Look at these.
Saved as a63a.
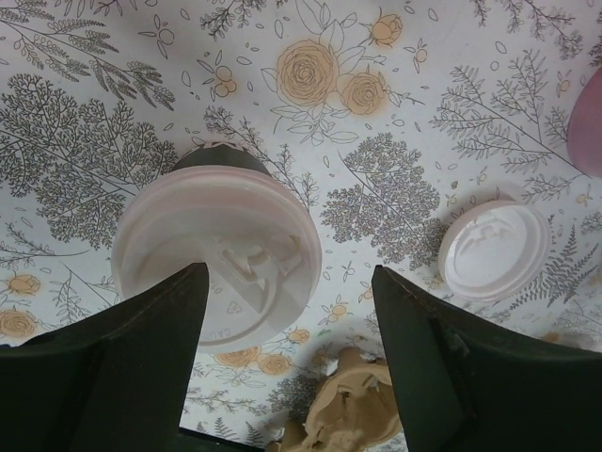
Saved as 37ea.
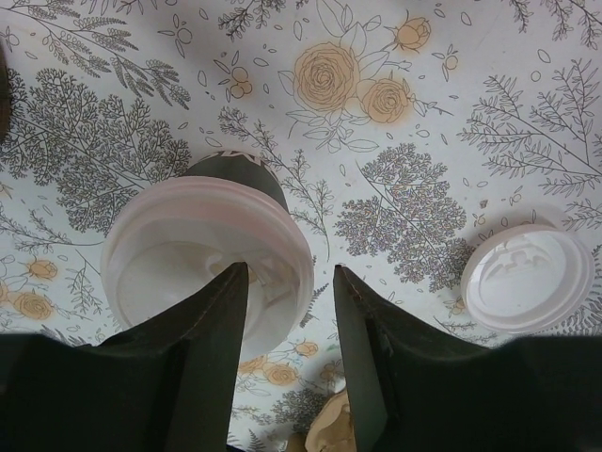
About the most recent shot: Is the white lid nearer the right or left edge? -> right
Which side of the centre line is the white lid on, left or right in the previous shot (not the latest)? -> right
